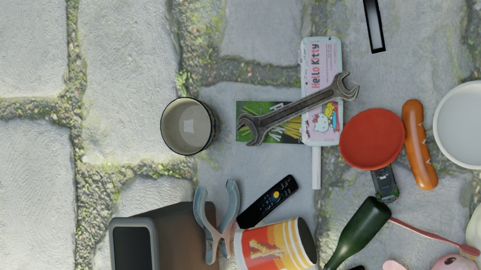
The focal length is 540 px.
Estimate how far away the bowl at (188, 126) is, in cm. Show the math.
Edge pixels: (187, 96), (187, 155)
Real size ~ 11.8 cm
Apparent size = 155 - 96 = 59 px
Depth = focal length * real size / apparent size = 540 * 11.8 / 59 = 108.0 cm
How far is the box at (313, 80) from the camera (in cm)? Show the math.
Edge pixels: (321, 36), (322, 146)
Real size ~ 20.3 cm
Apparent size = sqrt((322 - 321)**2 + (146 - 36)**2) = 110 px
Depth = focal length * real size / apparent size = 540 * 20.3 / 110 = 99.7 cm
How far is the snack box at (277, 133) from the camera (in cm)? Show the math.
Edge pixels: (235, 121), (301, 122)
Real size ~ 12.7 cm
Apparent size = sqrt((301 - 235)**2 + (122 - 121)**2) = 66 px
Depth = focal length * real size / apparent size = 540 * 12.7 / 66 = 103.9 cm
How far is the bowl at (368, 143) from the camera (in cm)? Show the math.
Edge pixels: (339, 138), (405, 138)
Real size ~ 11.7 cm
Apparent size = 405 - 339 = 66 px
Depth = focal length * real size / apparent size = 540 * 11.7 / 66 = 95.7 cm
